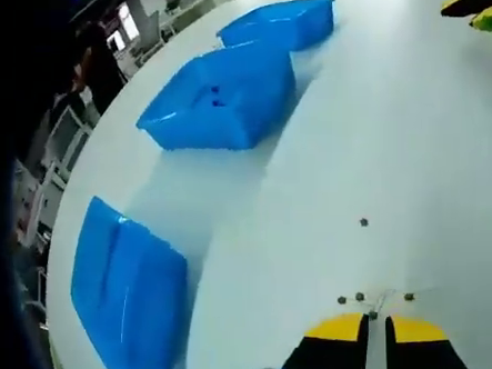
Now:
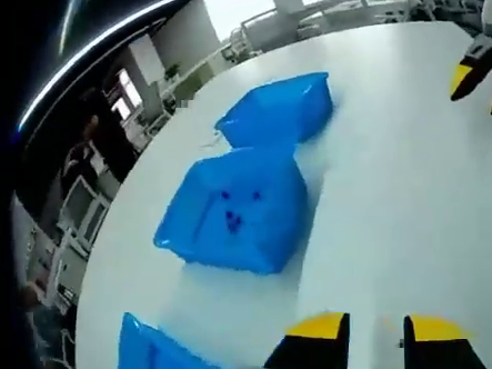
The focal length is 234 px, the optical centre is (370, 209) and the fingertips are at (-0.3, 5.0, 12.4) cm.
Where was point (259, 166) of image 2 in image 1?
[252, 59]
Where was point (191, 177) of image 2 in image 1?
[185, 68]
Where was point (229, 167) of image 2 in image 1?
[223, 63]
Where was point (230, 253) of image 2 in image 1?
[210, 130]
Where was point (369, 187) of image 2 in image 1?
[355, 88]
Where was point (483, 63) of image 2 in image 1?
out of view
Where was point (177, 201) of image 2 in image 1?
[168, 88]
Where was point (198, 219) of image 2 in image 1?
[185, 108]
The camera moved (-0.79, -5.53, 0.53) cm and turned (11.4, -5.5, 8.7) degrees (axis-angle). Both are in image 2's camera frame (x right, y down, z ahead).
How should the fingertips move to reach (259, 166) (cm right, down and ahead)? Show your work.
In image 1: (252, 59)
Lens distortion: too large to triangulate
Estimated depth ≈ 23.2 cm
Right of the camera ≈ -12.1 cm
Down from the camera ≈ -4.7 cm
Offset = (right, down, depth) − fingertips = (-12.1, -4.7, 23.2) − (-0.3, 5.0, 12.4) = (-11.8, -9.7, 10.8) cm
Between the fingers? no
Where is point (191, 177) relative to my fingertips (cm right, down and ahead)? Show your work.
In image 1: (185, 68)
Lens distortion: too large to triangulate
Estimated depth ≈ 23.6 cm
Right of the camera ≈ -23.1 cm
Down from the camera ≈ -4.2 cm
Offset = (right, down, depth) − fingertips = (-23.1, -4.2, 23.6) − (-0.3, 5.0, 12.4) = (-22.8, -9.2, 11.2) cm
Between the fingers? no
